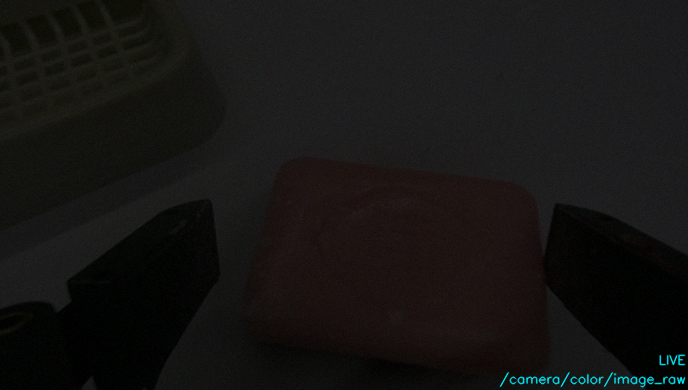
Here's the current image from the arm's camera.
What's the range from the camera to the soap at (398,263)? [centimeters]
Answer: 8.9 centimetres
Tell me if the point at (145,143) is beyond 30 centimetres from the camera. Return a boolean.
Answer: false
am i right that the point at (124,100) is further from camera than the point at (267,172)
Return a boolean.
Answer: false
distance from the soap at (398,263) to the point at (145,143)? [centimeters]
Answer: 9.9 centimetres
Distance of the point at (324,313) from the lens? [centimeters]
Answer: 8.4 centimetres
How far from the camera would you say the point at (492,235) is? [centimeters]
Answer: 9.4 centimetres
